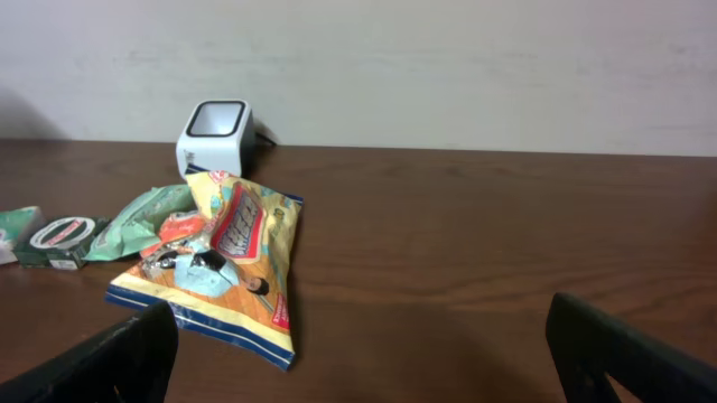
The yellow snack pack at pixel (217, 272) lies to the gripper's left.
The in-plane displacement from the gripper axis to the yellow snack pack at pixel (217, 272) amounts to 0.096 metres left and 0.080 metres down.
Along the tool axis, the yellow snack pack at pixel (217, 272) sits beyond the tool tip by 0.136 metres.
